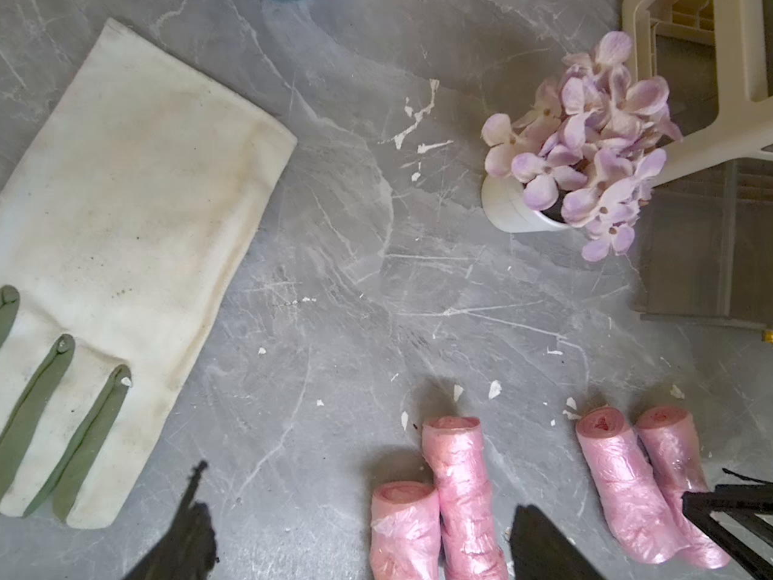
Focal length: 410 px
[INFO] fingertip-to-white pot seen at (505,207) lateral offset: 10.1 cm right
[INFO] Cam-frame fingertip up/down to face the white pot seen at (505,207): Up
[INFO] the white pot seen at (505,207) along-axis distance ahead of gripper: 21.1 cm
